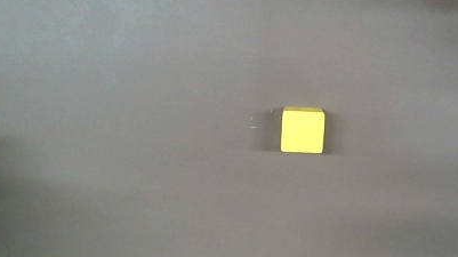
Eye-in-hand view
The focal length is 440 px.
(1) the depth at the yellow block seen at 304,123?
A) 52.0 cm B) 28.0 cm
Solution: A) 52.0 cm
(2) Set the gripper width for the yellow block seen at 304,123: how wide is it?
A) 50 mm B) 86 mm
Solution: A) 50 mm
